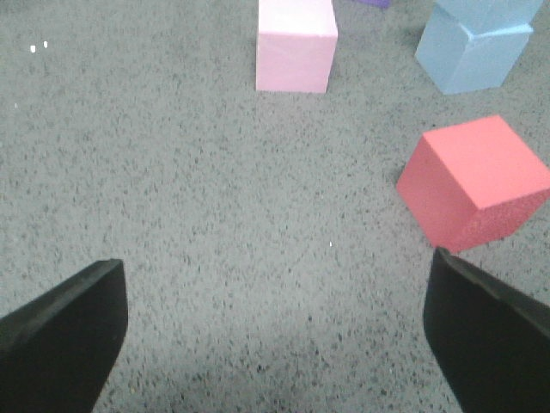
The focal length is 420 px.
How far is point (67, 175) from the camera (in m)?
0.30
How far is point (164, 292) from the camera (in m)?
0.26
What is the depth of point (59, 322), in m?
0.07
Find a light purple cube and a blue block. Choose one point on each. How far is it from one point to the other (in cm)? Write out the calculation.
Light purple cube: at (296, 29), depth ≈ 32.7 cm
Blue block: at (462, 60), depth ≈ 35.7 cm
Offset across the image ≈ 14.2 cm
Depth offset = 35.7 − 32.7 = 3.0 cm
Total distance = √(offset across the image² + depth offset²) = √(14.2² + 3.0²) = 14.5 cm
